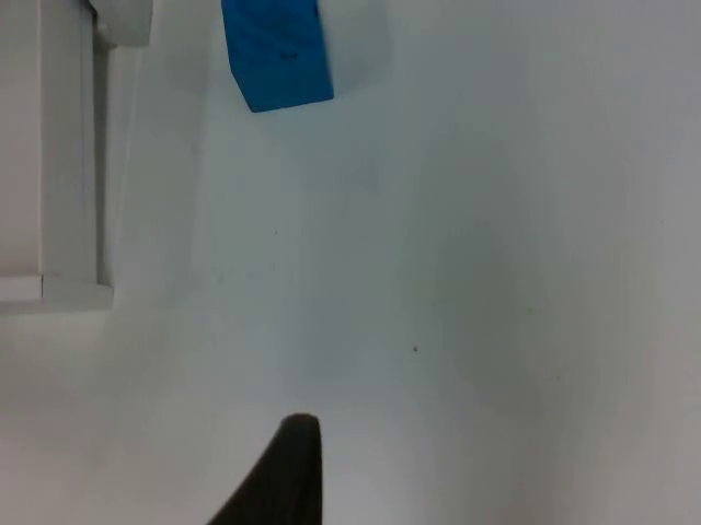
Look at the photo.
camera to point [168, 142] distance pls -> 39.0 cm
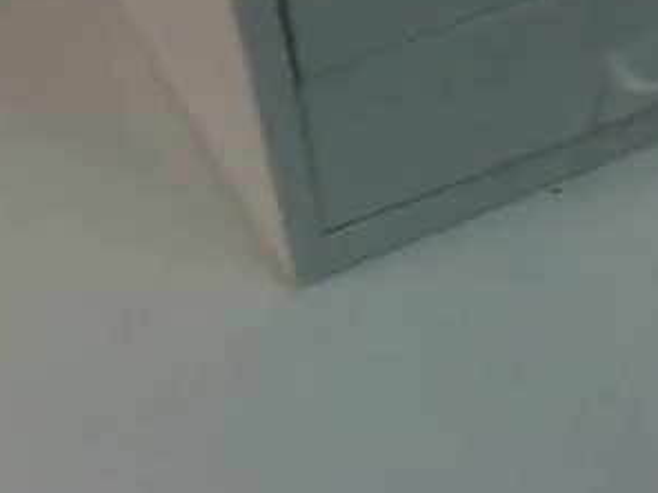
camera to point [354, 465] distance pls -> 47.9 cm
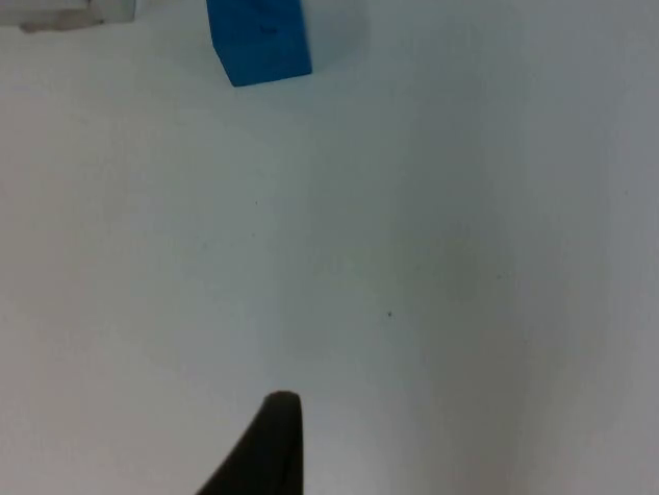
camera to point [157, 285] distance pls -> 36.4 cm
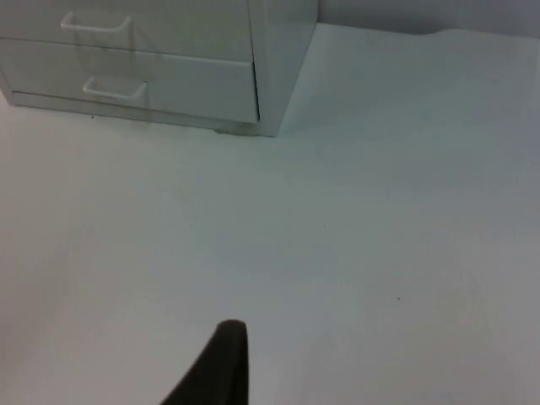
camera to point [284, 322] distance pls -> 43.5 cm
